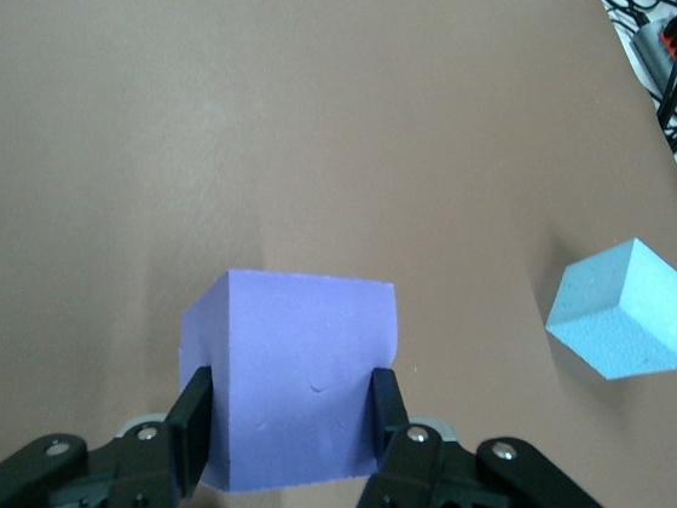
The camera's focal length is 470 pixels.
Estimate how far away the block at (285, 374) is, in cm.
13.0
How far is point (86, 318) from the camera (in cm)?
22.7
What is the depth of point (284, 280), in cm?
14.5
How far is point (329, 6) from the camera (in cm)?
38.0
